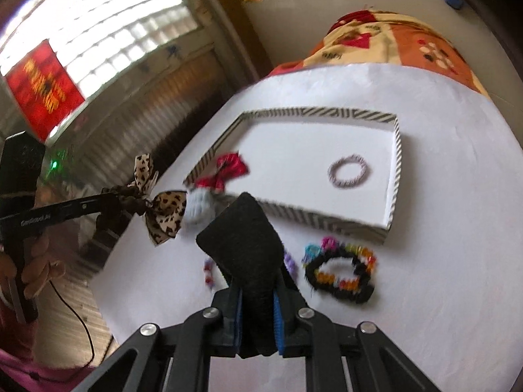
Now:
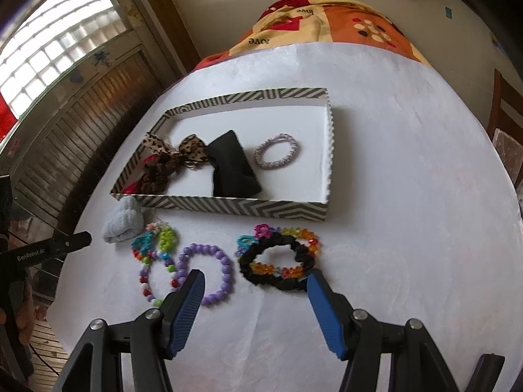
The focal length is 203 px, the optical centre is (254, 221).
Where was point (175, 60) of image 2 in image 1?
[246, 61]
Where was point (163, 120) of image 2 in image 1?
[239, 121]
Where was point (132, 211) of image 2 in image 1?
[206, 204]
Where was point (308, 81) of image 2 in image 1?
[377, 103]
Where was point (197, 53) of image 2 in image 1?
[268, 57]
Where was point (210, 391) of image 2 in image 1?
[248, 379]
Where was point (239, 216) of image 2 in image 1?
[308, 226]
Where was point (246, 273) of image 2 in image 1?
[310, 279]
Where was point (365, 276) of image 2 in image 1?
[408, 298]
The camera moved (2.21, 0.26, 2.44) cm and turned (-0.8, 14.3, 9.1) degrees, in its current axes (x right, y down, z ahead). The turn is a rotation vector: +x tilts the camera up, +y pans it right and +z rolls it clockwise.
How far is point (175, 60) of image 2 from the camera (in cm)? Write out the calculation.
Same point in image 1: (246, 61)
Lens distortion: too large to triangulate
Depth ≈ 58.2 cm
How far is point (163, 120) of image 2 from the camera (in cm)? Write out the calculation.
Same point in image 1: (239, 121)
Lens distortion: too large to triangulate
Depth ≈ 36.4 cm
